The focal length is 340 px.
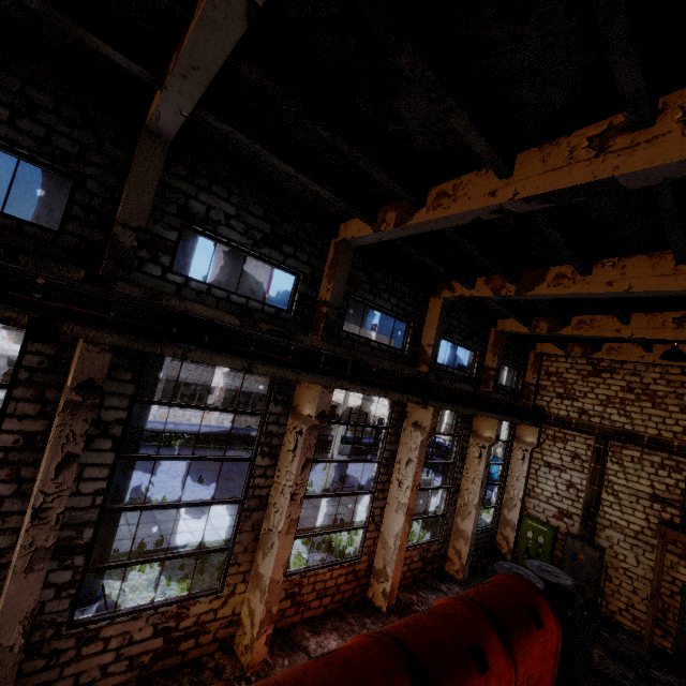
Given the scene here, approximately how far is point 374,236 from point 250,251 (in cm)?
285

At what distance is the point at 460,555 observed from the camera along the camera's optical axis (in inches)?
531

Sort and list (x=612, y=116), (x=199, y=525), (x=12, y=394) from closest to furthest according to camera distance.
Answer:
(x=612, y=116) → (x=12, y=394) → (x=199, y=525)

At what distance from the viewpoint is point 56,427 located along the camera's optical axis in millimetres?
5086

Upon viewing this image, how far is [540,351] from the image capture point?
1706 centimetres

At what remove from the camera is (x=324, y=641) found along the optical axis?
8.85 metres

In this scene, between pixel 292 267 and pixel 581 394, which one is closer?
pixel 292 267

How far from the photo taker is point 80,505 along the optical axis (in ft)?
19.7

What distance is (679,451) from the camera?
12938 millimetres

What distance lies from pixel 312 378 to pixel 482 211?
473cm

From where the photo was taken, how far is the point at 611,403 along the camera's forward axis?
1484 cm

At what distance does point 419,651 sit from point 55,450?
7.20 metres

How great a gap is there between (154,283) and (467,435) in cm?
1263

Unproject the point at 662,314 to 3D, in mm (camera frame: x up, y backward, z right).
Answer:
(882, -10648, 9933)

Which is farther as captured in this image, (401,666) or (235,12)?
(401,666)

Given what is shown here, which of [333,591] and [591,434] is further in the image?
[591,434]

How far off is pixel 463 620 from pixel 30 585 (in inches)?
320

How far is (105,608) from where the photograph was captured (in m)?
6.87

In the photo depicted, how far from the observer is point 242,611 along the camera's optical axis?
26.7ft

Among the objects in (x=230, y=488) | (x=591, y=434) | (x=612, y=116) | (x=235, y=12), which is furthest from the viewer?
(x=230, y=488)

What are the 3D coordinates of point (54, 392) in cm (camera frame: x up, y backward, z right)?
(-82, -566, -477)

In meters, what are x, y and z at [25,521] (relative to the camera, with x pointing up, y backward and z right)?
(-2.75, -5.29, -4.90)

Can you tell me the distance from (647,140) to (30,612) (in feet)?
34.8
